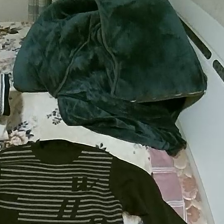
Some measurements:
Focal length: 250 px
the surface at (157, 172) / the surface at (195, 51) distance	604 mm
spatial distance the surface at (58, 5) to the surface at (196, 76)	794 mm
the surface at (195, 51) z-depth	1135 mm
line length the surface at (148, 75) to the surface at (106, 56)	234 mm
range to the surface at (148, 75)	1033 mm
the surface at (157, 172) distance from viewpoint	907 mm
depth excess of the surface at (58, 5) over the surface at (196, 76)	275 mm
